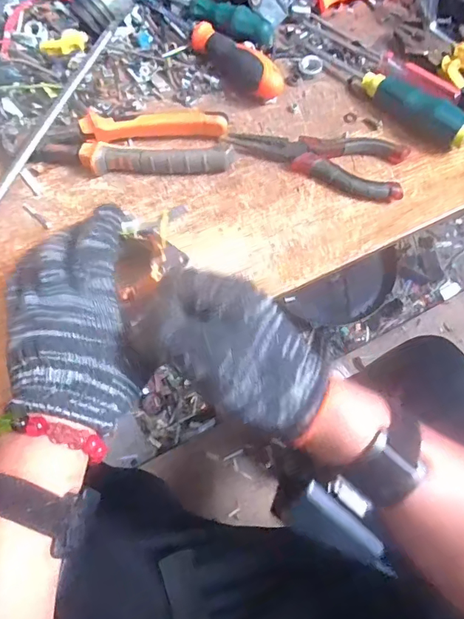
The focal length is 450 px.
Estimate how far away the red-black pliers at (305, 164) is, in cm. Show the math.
Edge pixels: (224, 139), (406, 155)
Physical size parallel to the image plane ~ 16.1 cm
Size in pixels = sqrt((406 - 224)**2 + (155 - 139)**2) = 183 px
Distance from the camera = focal length * physical size / size in pixels = 450 * 16.1 / 183 = 39.6 cm
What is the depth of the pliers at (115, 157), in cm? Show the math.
Edge pixels: (31, 156), (233, 154)
Physical size parallel to the image plane ~ 17.8 cm
Size in pixels = sqrt((233 - 31)**2 + (156 - 154)**2) = 202 px
Distance from the camera = focal length * physical size / size in pixels = 450 * 17.8 / 202 = 39.7 cm
